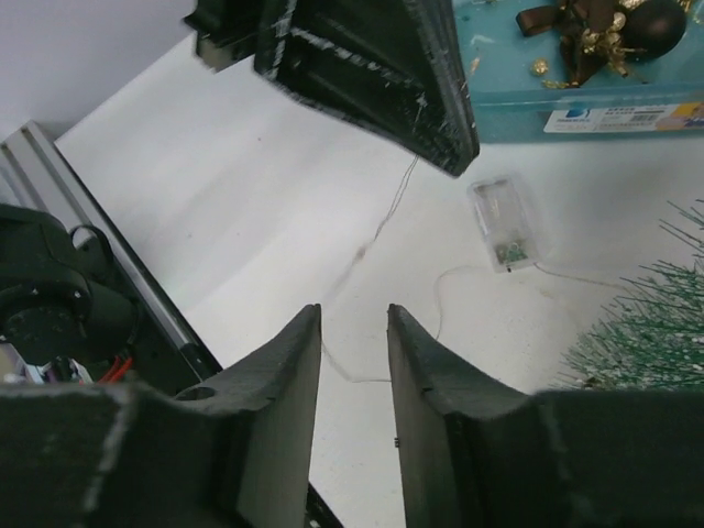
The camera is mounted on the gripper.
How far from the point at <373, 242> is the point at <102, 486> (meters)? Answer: The distance is about 0.343 meters.
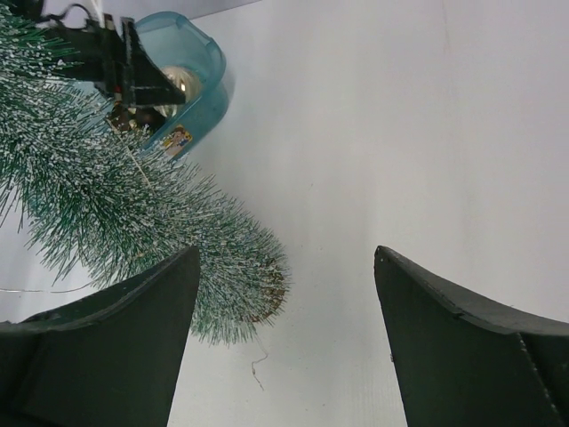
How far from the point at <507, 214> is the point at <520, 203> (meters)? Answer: The distance is about 0.019 meters.
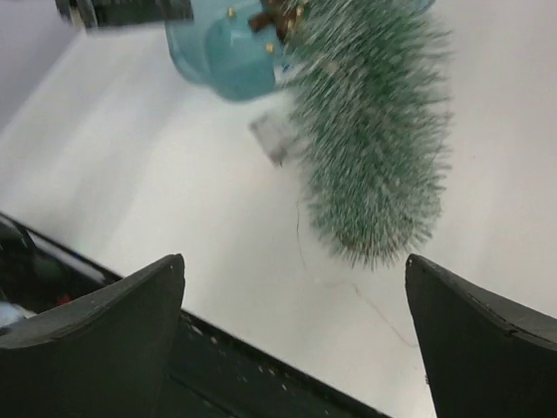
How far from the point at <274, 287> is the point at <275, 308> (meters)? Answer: The distance is about 0.024 meters.
